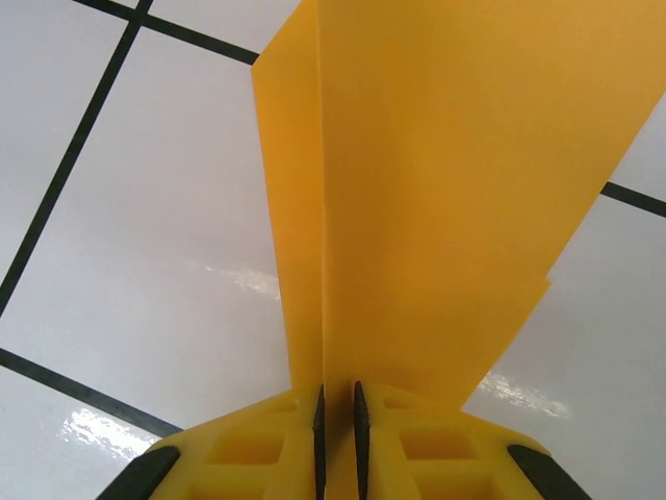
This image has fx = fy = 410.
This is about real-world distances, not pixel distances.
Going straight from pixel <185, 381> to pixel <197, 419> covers 10 mm.
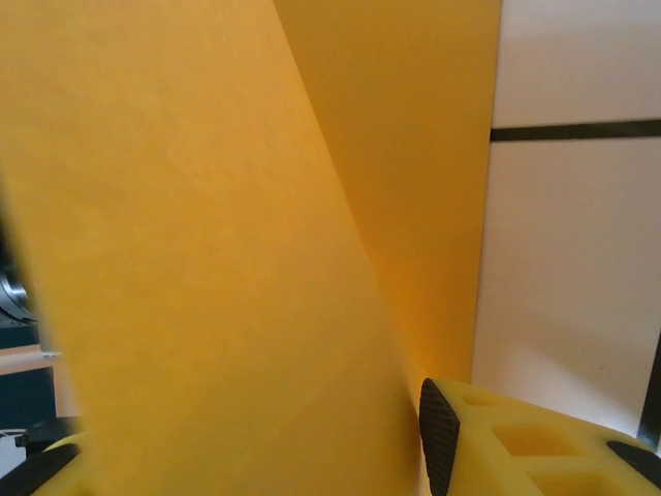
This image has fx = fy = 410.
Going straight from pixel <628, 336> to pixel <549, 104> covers 58 mm.
